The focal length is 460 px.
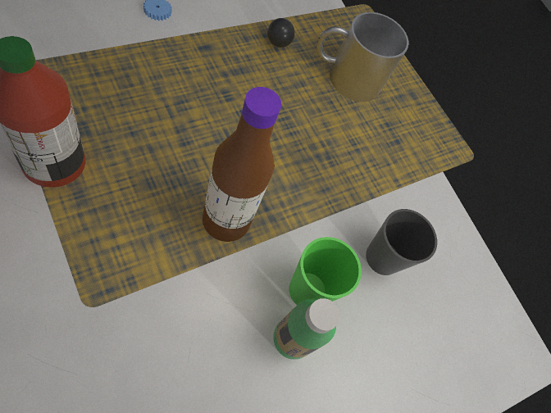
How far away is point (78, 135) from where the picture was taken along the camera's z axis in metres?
0.52

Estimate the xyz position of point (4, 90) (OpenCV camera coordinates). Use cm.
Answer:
(-24.1, -10.3, 42.0)

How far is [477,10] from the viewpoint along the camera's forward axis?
2308mm

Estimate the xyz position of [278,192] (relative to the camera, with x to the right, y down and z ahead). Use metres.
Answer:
(0.004, -0.018, 0.611)

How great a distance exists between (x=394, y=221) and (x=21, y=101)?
0.42m

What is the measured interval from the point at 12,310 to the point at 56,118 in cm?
20.1

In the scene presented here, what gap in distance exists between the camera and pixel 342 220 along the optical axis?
615mm

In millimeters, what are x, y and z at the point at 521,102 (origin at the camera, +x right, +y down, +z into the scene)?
(1124, -476, 2073)

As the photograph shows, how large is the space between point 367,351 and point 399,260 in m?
0.12

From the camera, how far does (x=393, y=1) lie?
2.18 m

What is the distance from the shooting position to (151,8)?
0.69 metres

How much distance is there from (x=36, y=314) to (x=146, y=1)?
0.47m

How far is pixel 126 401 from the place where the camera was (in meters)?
0.47

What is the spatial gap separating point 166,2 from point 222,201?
1.300 ft

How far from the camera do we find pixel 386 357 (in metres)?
0.54

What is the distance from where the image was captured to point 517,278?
163.9 centimetres

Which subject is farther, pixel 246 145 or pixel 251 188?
pixel 251 188

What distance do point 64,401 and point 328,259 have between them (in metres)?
0.30

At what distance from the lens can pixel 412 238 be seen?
0.58 meters
